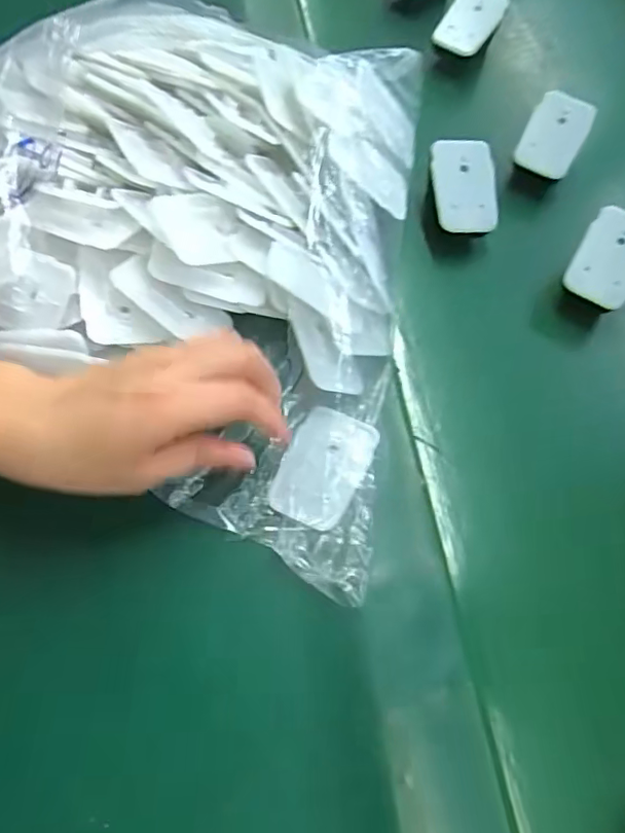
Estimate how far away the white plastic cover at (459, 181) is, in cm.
40.1
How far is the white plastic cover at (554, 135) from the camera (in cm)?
43.1
